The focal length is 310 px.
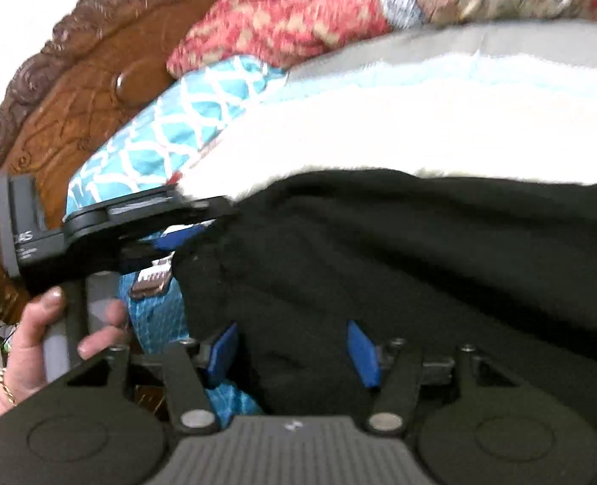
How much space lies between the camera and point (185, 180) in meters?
0.56

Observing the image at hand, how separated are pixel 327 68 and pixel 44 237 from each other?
601 millimetres

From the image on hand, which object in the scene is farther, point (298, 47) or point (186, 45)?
point (186, 45)

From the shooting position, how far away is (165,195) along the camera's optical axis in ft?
0.69

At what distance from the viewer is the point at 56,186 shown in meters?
0.67

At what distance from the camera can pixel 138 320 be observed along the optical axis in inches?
13.82

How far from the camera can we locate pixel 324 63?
2.008 feet

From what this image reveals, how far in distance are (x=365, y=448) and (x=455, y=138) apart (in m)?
0.29

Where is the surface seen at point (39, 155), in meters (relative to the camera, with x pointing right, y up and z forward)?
(-0.693, 0.241, 0.625)

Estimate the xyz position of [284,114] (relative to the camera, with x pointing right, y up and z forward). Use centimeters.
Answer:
(-2.3, 22.4, 52.9)

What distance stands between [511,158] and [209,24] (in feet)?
3.38

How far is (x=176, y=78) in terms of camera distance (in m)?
0.88

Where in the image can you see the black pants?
(405, 269)

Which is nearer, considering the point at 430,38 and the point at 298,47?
the point at 430,38

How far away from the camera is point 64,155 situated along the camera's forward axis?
676mm

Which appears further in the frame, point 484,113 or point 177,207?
point 484,113

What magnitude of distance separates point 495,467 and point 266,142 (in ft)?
1.60

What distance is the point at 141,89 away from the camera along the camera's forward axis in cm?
80.8

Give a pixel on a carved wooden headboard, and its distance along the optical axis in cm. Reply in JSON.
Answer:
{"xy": [64, 107], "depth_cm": 65.5}
